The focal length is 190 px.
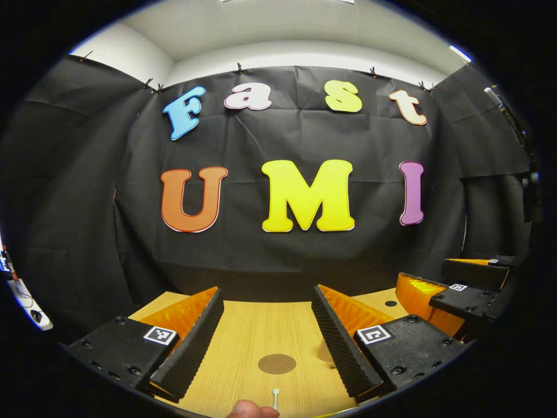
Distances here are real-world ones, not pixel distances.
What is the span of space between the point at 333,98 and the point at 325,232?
71.7 cm

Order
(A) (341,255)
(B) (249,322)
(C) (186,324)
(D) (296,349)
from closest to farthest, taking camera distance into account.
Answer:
(C) (186,324), (D) (296,349), (B) (249,322), (A) (341,255)

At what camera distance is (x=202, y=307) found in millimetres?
102

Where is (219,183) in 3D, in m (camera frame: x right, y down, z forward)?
(-0.231, -0.114, 0.699)

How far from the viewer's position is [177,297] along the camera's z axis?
0.60m

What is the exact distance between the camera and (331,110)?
0.72 meters

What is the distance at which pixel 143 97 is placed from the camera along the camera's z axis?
0.66 meters

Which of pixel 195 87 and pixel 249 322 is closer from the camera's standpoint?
pixel 249 322

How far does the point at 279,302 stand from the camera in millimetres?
669

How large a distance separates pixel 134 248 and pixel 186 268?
0.29 metres

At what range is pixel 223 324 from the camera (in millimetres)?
460

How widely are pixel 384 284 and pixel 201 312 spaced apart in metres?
0.84

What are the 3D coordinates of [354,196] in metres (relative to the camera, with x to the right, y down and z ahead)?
(0.305, -0.058, 0.699)

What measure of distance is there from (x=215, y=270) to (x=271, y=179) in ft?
1.52

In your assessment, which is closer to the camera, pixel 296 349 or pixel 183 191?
pixel 296 349

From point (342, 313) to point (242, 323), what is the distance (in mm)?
534

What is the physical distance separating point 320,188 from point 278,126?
1.141ft

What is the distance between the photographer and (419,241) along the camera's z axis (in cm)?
67.9

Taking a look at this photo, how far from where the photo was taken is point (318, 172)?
27.68 inches

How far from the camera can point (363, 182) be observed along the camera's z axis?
0.70m

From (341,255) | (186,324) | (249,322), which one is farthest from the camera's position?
(341,255)

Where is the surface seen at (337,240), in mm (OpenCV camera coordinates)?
(228, 137, 683)

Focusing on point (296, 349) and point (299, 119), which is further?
point (299, 119)
